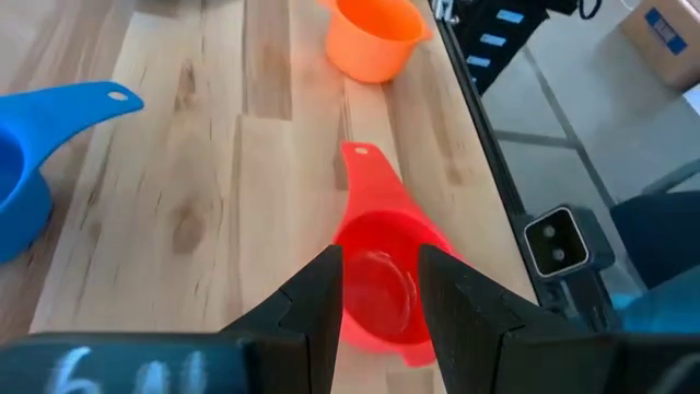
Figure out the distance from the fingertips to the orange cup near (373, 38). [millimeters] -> 237 millimetres.
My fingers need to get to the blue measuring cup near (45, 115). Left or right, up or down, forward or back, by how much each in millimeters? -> 169 millimetres left, then 35 millimetres up, then 87 millimetres forward.
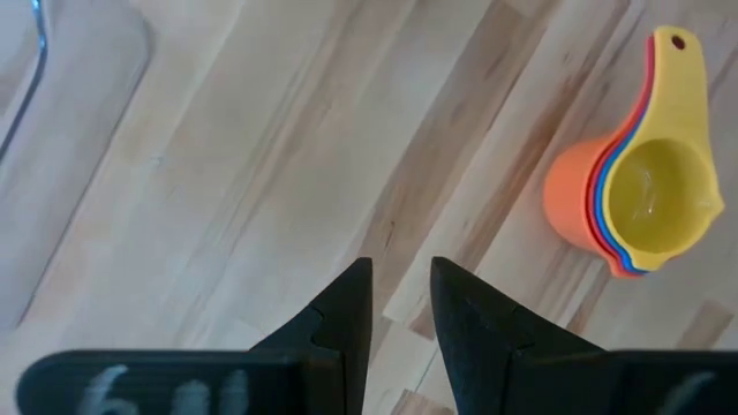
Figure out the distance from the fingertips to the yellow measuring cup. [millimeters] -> 222 millimetres.
